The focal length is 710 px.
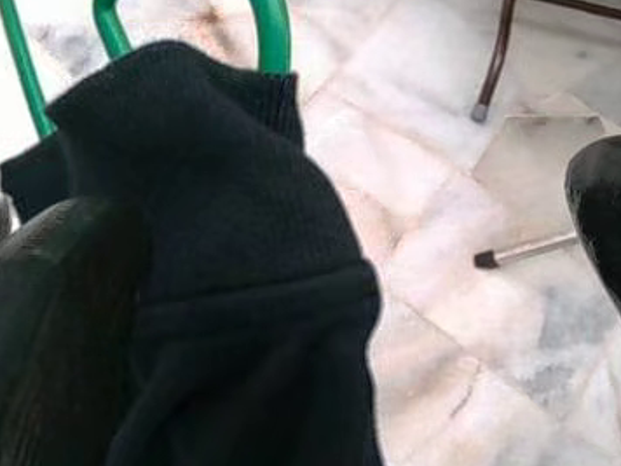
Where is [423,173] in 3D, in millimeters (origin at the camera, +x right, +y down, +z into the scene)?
(183, -96, 1154)

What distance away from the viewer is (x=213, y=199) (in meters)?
0.114

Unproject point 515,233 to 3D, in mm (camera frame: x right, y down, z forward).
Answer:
(332, 0, 1146)

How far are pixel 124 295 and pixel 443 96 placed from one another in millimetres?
1205

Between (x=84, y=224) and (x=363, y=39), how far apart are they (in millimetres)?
1221

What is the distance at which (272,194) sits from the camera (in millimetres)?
116

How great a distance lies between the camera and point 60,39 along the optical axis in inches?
42.78

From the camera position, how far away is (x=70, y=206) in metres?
0.086

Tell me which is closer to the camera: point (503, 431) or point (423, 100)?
point (503, 431)

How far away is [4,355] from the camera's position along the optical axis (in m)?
0.062

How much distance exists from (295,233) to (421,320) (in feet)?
3.096

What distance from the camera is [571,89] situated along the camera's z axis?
1326 millimetres

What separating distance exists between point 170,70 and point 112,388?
2.14 inches

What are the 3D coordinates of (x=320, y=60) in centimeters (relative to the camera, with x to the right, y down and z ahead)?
(1.7, -29.0, 120.5)

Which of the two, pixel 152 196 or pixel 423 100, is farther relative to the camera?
pixel 423 100

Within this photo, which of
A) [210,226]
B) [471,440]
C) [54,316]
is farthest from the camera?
[471,440]

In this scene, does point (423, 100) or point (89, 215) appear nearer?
point (89, 215)

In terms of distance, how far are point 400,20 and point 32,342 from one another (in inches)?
51.40

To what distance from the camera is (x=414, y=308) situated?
1.042m

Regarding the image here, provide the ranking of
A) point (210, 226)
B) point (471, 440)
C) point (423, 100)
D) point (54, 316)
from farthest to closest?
point (423, 100)
point (471, 440)
point (210, 226)
point (54, 316)

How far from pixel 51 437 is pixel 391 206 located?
1.058 metres

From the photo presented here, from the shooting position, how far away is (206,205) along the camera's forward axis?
114 millimetres

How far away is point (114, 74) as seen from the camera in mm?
111
